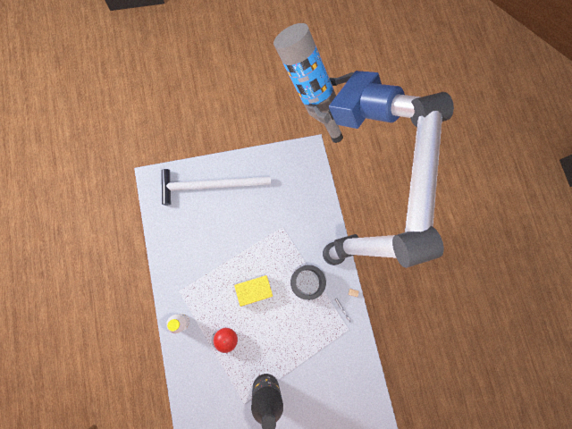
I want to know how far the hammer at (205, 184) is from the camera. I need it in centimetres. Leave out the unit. 112.8
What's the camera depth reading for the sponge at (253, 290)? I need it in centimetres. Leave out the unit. 105.7
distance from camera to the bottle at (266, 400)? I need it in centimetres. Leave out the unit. 83.0
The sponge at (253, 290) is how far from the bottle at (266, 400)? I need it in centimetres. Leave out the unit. 30.8
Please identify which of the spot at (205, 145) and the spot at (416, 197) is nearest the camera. spot at (416, 197)
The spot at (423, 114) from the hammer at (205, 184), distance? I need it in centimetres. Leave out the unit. 69.3
